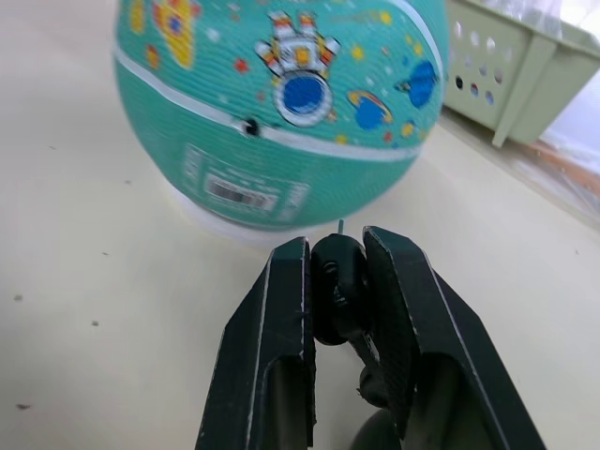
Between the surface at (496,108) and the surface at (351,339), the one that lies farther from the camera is the surface at (496,108).
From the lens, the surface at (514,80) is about 16 inches away.
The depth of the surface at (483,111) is 17 inches.
